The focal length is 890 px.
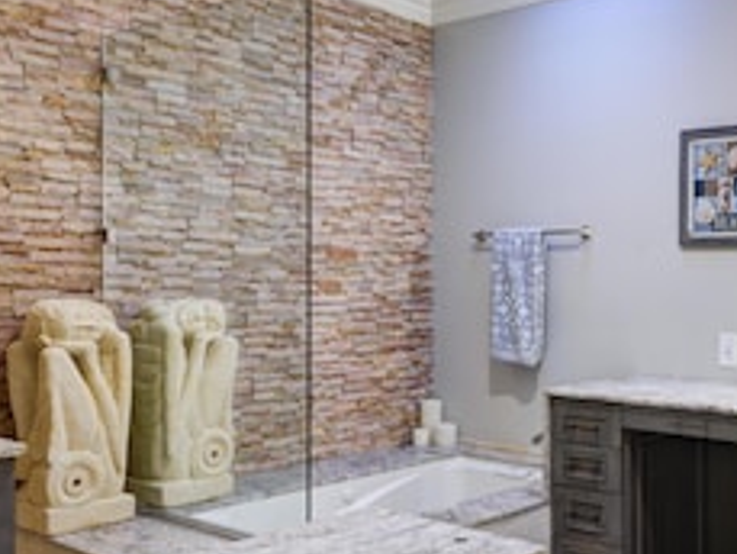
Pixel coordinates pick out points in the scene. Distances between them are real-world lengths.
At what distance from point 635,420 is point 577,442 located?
0.26 meters

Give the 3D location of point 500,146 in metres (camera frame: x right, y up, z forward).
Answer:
(0.64, 0.61, 4.15)

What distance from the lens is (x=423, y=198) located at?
14.7 feet

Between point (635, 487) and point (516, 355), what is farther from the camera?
point (516, 355)

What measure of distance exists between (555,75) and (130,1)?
1696 millimetres

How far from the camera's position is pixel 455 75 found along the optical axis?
4391 mm

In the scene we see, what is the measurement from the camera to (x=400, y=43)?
438 cm

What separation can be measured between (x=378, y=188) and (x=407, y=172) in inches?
8.2

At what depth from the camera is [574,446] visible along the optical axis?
3.09 meters

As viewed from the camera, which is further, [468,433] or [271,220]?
[468,433]

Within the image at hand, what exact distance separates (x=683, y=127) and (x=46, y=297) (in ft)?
7.85

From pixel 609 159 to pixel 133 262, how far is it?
6.20 feet

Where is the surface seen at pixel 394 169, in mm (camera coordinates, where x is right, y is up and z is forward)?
(158, 514, 4364)

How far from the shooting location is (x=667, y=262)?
11.4 feet

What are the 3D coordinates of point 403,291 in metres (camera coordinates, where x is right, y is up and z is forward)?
(0.20, -0.07, 4.40)

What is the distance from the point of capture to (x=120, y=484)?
120 inches

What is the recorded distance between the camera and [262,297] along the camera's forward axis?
325 cm

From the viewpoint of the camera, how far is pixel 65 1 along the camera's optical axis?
3415 mm

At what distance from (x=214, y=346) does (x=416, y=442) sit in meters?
1.43

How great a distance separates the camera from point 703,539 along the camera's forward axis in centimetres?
329

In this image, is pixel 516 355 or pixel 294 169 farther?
pixel 516 355
